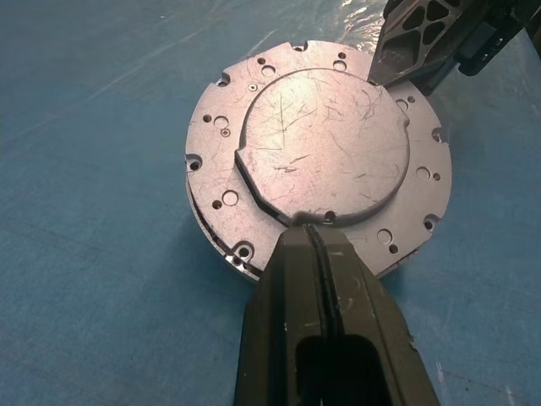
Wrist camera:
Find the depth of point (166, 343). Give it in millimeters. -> Roughly 114mm.
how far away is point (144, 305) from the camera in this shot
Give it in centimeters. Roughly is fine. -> Roughly 12cm.
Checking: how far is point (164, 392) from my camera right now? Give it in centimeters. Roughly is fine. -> Roughly 10cm.
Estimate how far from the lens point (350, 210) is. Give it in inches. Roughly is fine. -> Roughly 4in.
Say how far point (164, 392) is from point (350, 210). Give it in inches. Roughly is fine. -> Roughly 3in.
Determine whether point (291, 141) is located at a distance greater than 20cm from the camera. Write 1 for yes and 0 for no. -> 0
